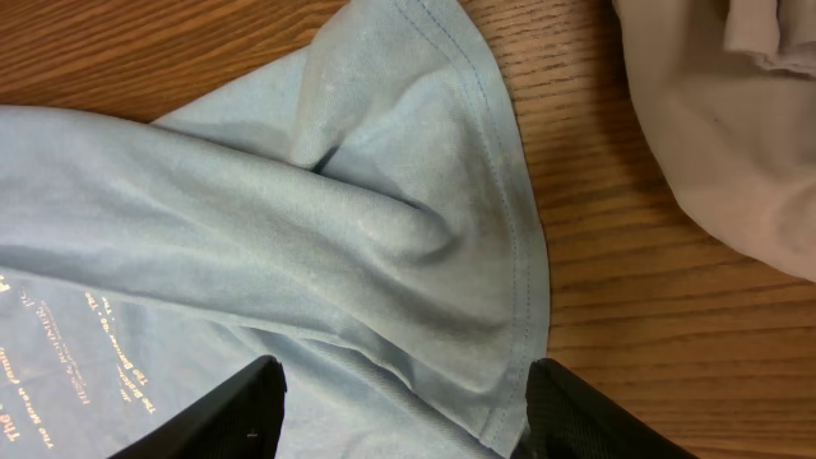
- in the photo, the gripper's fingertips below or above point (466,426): above
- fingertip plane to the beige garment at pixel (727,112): 3 cm
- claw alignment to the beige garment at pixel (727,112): 8 cm to the right, 5 cm up
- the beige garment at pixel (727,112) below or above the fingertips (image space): above
